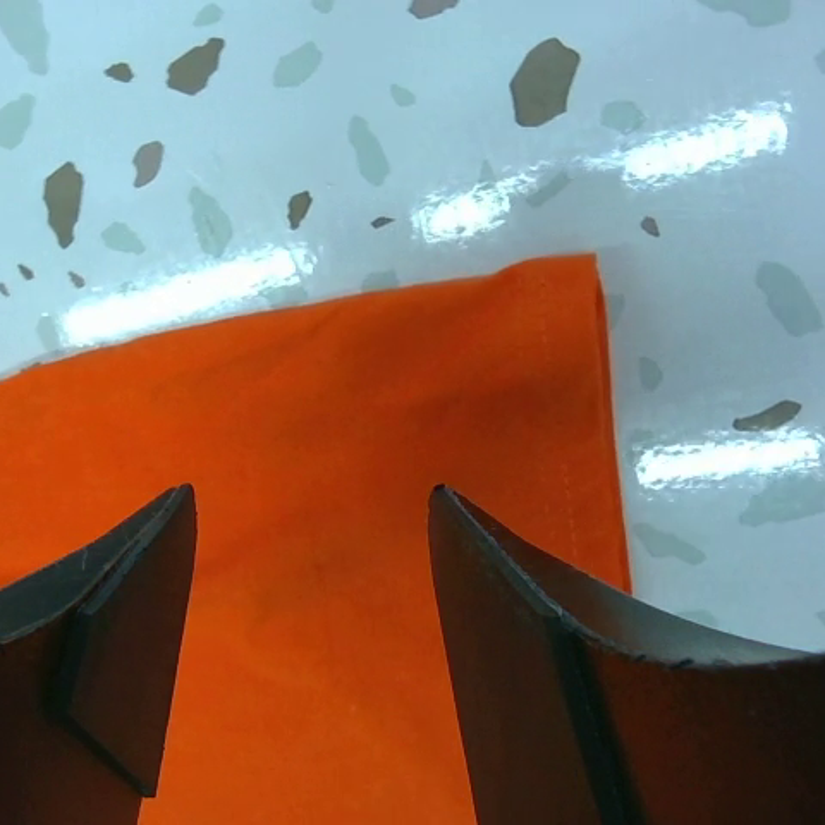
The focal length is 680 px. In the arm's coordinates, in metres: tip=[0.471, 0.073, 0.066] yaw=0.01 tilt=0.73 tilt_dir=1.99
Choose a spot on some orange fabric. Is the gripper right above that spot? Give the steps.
Orange fabric: pixel (311, 421)
Spot straight below the gripper: (368, 451)
Gap right in the picture ≈ -0.017 m
Gap up in the picture ≈ 0.008 m
Picture right, in the arm's axes = (cos(yaw), sin(yaw)) = (cos(0.01), sin(0.01)) = (1.000, 0.010)
Picture up, in the arm's axes = (-sin(yaw), cos(yaw)) = (-0.010, 1.000)
Move = gap right · picture right + gap up · picture up = -0.017 · (1.000, 0.010) + 0.008 · (-0.010, 1.000) = (-0.017, 0.008) m
Goal = tip + move = (0.471, 0.073) + (-0.017, 0.008) = (0.454, 0.081) m
Distance to move = √((-0.017)² + 0.008²) = 0.019 m
Lined up (within 0.02 m)? 0.019 < 0.02, so yes
